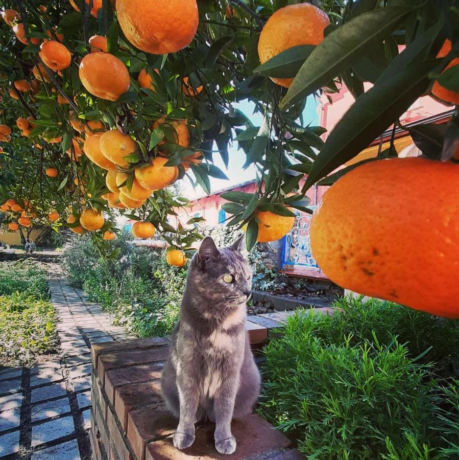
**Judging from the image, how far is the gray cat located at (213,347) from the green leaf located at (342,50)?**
51.2 centimeters

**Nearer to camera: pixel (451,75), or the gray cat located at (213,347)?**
pixel (451,75)

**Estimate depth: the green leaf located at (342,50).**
28.4 centimeters

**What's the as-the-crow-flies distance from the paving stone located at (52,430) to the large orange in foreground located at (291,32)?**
121.8 centimeters

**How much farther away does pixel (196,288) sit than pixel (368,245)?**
44.1 centimeters

